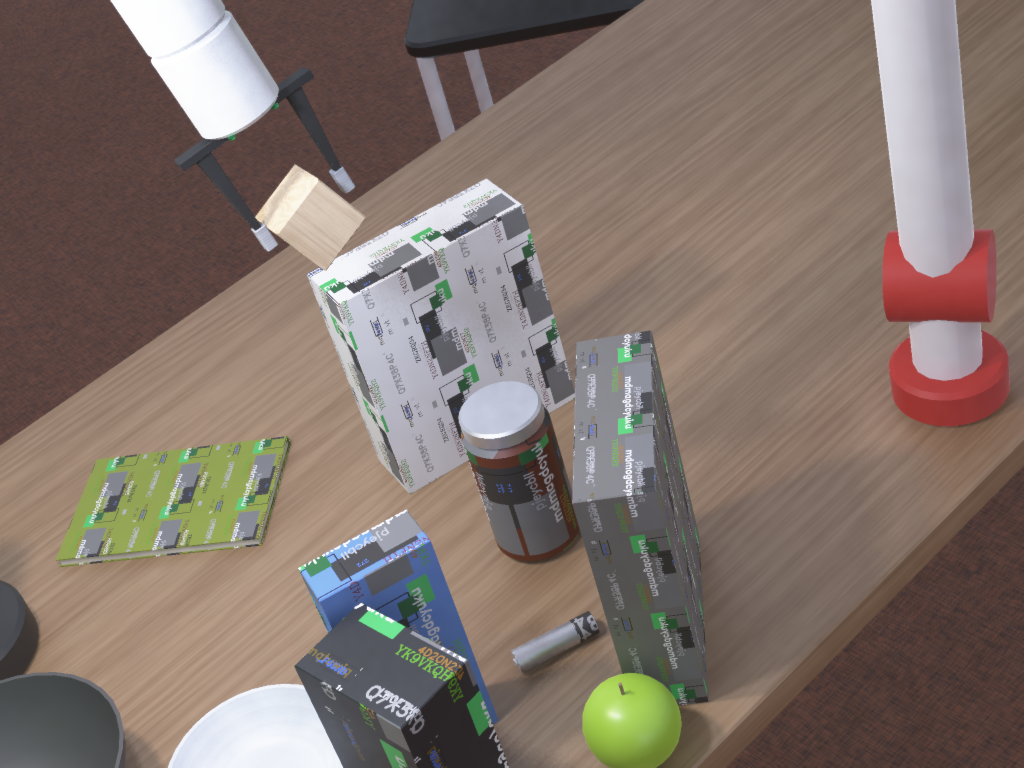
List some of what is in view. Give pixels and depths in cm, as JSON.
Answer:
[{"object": "book", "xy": [176, 502], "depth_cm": 144.1}, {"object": "jar", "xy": [518, 470], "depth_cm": 122.7}]

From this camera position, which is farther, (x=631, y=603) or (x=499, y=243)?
(x=499, y=243)

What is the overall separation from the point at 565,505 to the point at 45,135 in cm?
289.1

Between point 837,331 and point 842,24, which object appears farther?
point 842,24

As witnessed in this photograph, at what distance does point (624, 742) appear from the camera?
108.0 cm

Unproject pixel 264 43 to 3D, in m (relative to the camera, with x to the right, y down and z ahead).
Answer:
(-0.593, -0.816, 3.948)

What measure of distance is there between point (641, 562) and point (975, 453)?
0.351 metres

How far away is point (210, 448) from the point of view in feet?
4.884

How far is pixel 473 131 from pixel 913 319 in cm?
71.0

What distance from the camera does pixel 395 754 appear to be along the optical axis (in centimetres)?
100.4

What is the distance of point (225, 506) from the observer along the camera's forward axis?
4.663 feet

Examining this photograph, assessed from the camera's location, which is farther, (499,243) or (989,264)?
(499,243)

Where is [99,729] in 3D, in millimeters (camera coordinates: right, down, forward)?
(-305, 256, 1219)

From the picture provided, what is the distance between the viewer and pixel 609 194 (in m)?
1.670

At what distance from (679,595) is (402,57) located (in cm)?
280.6

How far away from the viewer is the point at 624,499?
3.370ft

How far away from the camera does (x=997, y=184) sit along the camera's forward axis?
152.9cm

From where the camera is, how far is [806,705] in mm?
2088
